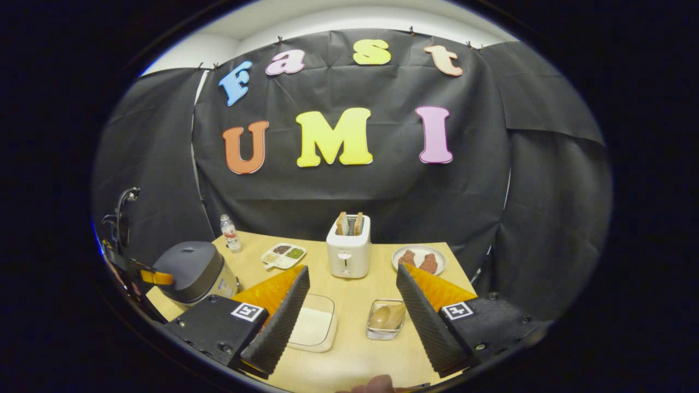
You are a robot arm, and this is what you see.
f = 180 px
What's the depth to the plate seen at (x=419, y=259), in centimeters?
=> 56.9
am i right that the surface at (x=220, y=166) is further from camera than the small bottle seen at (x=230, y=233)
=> yes
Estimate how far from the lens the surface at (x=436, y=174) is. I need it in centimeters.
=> 75.7
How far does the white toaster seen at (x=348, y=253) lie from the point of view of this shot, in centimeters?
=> 48.1
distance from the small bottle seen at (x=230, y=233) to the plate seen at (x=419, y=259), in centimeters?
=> 73.9
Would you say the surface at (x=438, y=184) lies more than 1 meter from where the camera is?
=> no
